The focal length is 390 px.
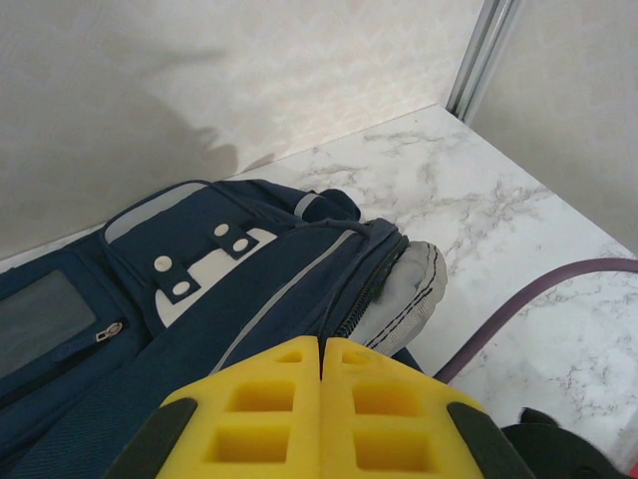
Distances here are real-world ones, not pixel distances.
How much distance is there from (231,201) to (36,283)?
18.2 cm

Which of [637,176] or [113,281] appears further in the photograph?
[637,176]

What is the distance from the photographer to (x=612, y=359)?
397 millimetres

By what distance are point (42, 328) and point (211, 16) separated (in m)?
0.305

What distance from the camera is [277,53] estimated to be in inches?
16.64

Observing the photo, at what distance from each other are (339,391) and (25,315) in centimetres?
34.7

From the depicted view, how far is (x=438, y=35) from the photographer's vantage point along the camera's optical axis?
1.787 feet

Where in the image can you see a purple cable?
[518, 300]

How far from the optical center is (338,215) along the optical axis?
396 millimetres

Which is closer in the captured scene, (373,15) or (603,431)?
(603,431)

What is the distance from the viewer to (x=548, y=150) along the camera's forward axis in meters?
0.591

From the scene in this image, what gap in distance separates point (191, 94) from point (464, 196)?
0.364 meters

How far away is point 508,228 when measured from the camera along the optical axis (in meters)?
0.499

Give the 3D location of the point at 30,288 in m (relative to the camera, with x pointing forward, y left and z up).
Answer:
(0.328, 0.244, -0.043)

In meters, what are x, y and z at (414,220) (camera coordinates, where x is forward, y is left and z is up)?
(0.495, -0.122, 0.022)

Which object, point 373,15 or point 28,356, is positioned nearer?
point 28,356

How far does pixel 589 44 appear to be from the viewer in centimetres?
49.0

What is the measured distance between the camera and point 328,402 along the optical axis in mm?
64
